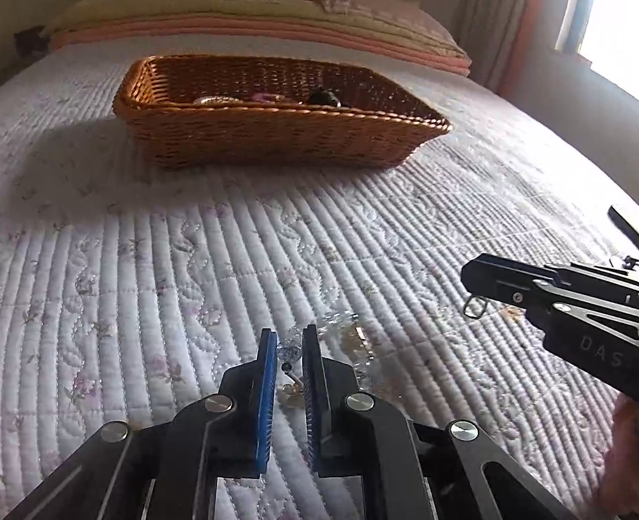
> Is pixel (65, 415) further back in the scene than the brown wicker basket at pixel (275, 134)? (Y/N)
N
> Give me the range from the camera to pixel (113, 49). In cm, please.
About 59.8 centimetres from the camera.
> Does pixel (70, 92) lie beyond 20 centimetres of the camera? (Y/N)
Y
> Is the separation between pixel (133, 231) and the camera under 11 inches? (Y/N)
Y
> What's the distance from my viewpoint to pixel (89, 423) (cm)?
The depth is 10.1 centimetres.
